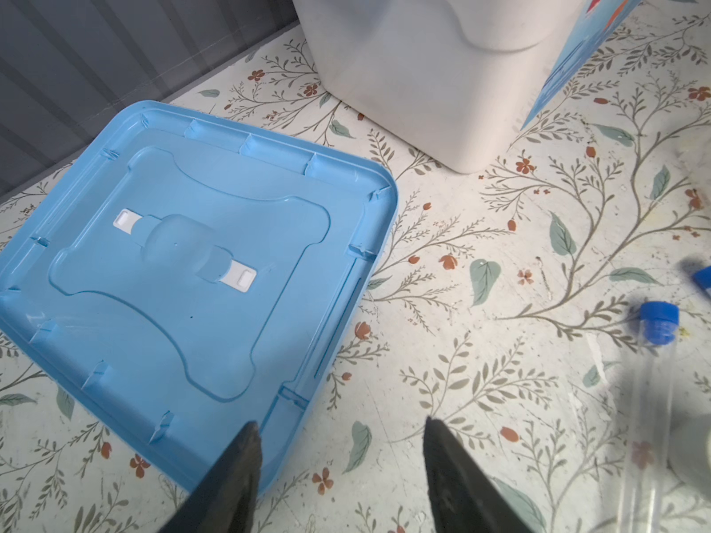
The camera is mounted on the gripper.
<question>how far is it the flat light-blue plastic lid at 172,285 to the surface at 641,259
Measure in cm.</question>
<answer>~33.8 cm.</answer>
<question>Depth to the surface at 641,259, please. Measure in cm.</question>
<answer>~20.2 cm.</answer>
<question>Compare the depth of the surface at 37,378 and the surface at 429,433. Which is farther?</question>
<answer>The surface at 37,378.</answer>
